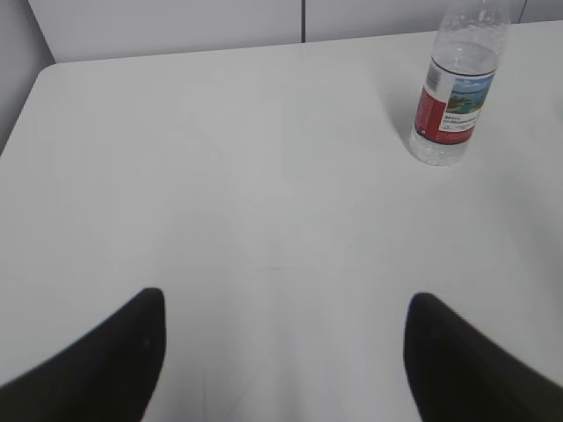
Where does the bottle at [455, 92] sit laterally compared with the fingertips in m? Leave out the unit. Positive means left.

-0.162

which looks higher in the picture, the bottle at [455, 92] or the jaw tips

the bottle at [455, 92]

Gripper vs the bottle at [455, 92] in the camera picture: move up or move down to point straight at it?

up

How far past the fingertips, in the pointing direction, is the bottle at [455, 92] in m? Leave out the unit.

0.329

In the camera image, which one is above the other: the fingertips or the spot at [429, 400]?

the fingertips

